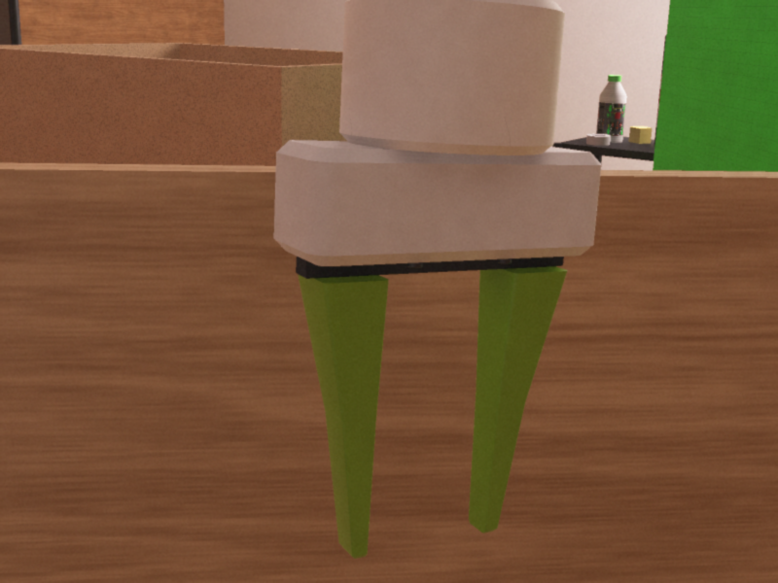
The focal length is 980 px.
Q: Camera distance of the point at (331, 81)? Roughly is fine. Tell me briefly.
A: Close to 81 centimetres.
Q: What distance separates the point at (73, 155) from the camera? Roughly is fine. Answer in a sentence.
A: The depth is 90 centimetres.
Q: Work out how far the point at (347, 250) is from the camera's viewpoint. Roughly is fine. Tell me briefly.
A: 29 centimetres.
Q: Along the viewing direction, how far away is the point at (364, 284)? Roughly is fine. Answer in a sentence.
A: I'd say 31 centimetres.
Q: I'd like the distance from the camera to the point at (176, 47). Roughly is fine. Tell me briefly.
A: 119 centimetres, roughly.
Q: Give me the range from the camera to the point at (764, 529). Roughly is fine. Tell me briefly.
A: Roughly 57 centimetres.
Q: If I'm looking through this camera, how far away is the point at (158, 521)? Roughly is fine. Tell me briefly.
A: 53 centimetres from the camera.
